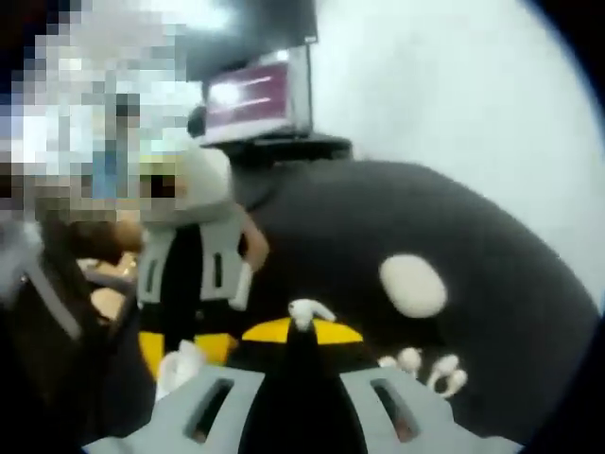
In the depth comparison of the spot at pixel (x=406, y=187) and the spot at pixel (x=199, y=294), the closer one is the spot at pixel (x=199, y=294).
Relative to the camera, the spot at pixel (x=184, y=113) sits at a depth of 1616 mm.
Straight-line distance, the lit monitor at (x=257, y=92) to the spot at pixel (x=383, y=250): 634 mm.
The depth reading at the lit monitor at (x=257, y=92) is 547 mm.
